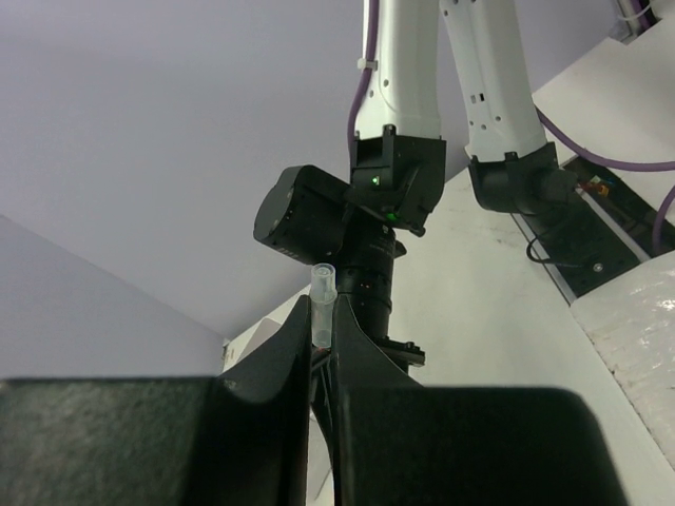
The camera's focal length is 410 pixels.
The distance between the lens and the spot at pixel column 656, row 246 is 0.42 m.
From where the picture was taken, the spot at pixel column 494, row 290 is about 0.54 m away.
Seen from the camera, the spot at pixel column 319, row 227 lies at a depth of 0.30 m.
The spot at pixel column 540, row 128 sits 0.40 m from the camera.
The spot at pixel column 203, row 347 lies at roughly 0.99 m from the camera.
The range from the camera to the spot at pixel column 281, row 22 is 0.61 m.
